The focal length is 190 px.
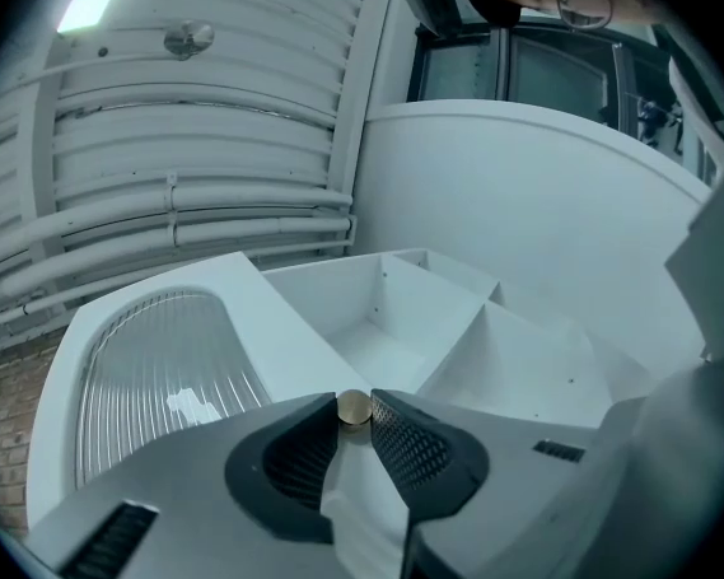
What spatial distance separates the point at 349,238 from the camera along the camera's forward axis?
1289 mm

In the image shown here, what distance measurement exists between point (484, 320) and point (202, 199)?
40.94 inches

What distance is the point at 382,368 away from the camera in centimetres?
50.1

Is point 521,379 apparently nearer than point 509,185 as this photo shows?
Yes

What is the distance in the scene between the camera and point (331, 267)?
460 mm

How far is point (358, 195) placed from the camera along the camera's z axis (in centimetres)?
134.0

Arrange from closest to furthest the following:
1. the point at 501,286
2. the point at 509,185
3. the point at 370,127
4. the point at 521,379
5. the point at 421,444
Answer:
the point at 421,444 → the point at 521,379 → the point at 501,286 → the point at 509,185 → the point at 370,127

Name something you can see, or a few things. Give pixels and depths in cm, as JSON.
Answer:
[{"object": "brass knob", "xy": [353, 409], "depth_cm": 9.9}]

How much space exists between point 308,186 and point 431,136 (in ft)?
2.939

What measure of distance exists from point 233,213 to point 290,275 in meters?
1.004

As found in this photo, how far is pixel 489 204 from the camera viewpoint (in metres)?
0.801

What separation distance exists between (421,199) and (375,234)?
398 millimetres

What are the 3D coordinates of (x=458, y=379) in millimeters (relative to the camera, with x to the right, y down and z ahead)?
(269, 248, 470)

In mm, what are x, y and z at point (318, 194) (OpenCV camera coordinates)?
(-230, -517, 963)

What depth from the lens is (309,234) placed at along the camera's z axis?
1.094 metres

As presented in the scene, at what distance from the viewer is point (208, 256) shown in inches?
28.55

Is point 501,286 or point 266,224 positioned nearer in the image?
point 501,286

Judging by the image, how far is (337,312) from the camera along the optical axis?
1.775ft
